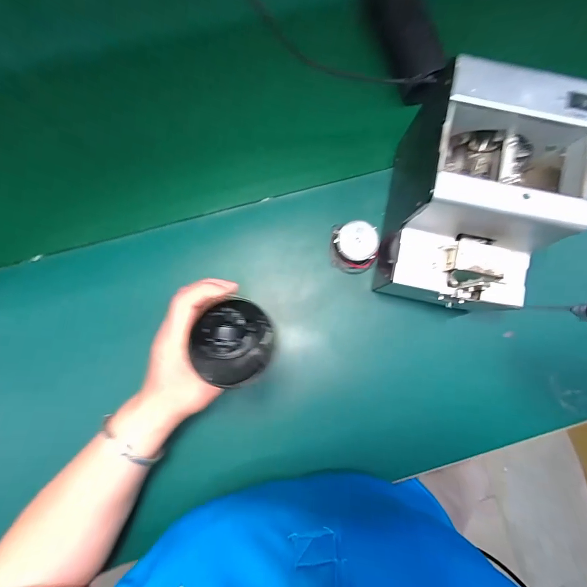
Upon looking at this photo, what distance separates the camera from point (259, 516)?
25.3cm

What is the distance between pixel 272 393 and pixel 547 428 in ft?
1.065

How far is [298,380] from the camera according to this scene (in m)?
0.369

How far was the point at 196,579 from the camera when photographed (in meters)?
0.207

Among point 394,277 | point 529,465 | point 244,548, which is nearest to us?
point 244,548

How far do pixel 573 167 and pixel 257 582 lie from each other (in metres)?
0.376

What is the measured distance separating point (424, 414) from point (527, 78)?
0.334 meters

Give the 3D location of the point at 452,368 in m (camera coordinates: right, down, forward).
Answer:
(0.189, 0.089, 0.404)

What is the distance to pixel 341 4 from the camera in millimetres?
462

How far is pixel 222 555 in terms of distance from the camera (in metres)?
0.221

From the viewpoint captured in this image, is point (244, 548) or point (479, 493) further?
point (479, 493)

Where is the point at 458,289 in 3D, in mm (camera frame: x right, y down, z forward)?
(157, -4, 324)

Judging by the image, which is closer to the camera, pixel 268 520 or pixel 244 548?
pixel 244 548

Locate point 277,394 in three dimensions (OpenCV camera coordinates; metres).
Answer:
(-0.017, 0.108, 0.366)

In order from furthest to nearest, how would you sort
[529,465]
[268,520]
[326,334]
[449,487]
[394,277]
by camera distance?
[529,465], [449,487], [326,334], [394,277], [268,520]

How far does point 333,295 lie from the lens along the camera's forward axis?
0.390 m

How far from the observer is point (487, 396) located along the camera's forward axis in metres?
0.405

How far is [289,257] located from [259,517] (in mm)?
256

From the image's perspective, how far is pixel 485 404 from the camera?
0.403m

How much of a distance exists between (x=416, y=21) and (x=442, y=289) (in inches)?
12.81

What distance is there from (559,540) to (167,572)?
1315 millimetres

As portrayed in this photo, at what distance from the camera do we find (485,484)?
1.128 metres

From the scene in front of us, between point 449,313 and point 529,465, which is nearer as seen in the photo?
point 449,313
